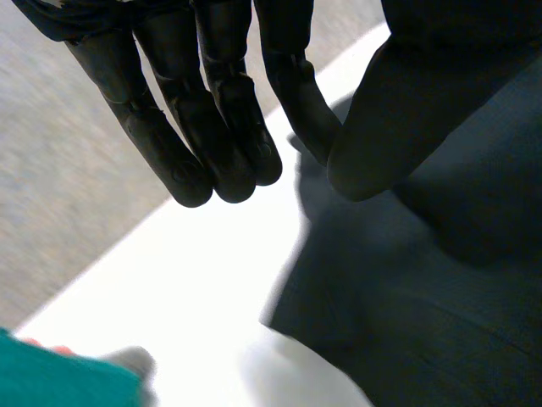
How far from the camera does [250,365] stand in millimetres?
247

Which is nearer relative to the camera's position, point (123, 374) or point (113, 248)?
point (123, 374)

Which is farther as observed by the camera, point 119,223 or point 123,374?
point 119,223

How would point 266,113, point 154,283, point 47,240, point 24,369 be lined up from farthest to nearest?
1. point 266,113
2. point 47,240
3. point 154,283
4. point 24,369

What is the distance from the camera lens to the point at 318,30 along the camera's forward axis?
780 mm

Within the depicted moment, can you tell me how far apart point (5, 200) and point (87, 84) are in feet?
0.74

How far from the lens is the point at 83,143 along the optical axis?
563 mm

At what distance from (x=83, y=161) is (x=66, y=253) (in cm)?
16.5

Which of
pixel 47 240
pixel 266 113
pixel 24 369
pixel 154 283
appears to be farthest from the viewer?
pixel 266 113

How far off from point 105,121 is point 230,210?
0.979 feet

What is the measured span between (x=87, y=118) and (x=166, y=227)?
230 mm

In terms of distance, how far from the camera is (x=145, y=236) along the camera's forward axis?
56.9cm

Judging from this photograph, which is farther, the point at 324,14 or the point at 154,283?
the point at 324,14

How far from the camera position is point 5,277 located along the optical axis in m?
0.54

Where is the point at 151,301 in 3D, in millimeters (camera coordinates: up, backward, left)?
(-111, -386, 141)

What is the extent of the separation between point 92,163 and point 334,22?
636 mm

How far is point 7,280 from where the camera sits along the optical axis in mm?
539

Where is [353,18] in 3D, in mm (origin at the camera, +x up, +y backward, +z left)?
(474, -832, -206)

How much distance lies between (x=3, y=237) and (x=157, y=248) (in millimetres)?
257

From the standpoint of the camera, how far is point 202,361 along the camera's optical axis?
270mm

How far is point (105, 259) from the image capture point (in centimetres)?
59.2

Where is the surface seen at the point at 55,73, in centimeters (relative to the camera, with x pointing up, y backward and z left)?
(21.0, -52.1, 34.2)

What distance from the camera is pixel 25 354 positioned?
22.0 cm
